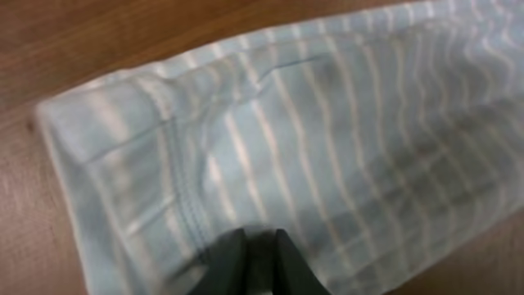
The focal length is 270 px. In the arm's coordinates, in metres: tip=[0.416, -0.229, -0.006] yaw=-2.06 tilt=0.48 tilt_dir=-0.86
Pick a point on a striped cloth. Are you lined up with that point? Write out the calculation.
Striped cloth: pixel (326, 128)
Going straight down, the gripper lands at: (258, 238)
Gap right in the image: about 0.027 m
Gap up in the image: about 0.041 m
Image right, in the arm's axes = (cos(yaw), sin(yaw)) = (cos(-2.06), sin(-2.06)) = (-0.470, -0.883)
Image up, in the arm's axes = (-sin(yaw), cos(yaw)) = (0.883, -0.470)
Move = gap right * image right + gap up * image up = 0.027 * (-0.470, -0.883) + 0.041 * (0.883, -0.470) = (0.024, -0.043) m
New position = tip + move = (0.416, -0.229) + (0.024, -0.043) = (0.440, -0.272) m
Length of the move = sqrt(0.024^2 + (-0.043)^2) = 0.049 m
Lined up (within 0.02 m)? 0.049 >= 0.02, so no
